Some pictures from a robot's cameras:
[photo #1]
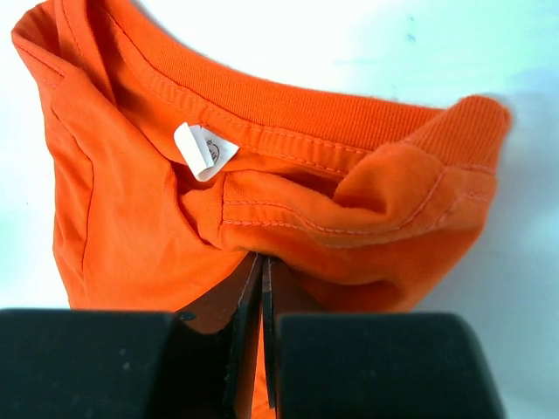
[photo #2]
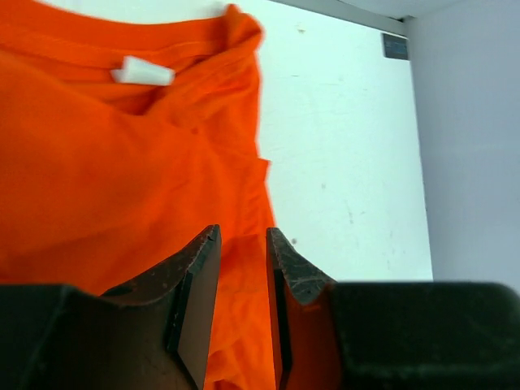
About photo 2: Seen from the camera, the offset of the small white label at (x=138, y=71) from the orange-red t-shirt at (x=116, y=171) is 1.0 cm right, 5.4 cm up and 0.4 cm forward.
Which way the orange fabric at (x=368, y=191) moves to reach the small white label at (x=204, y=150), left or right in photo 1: left.
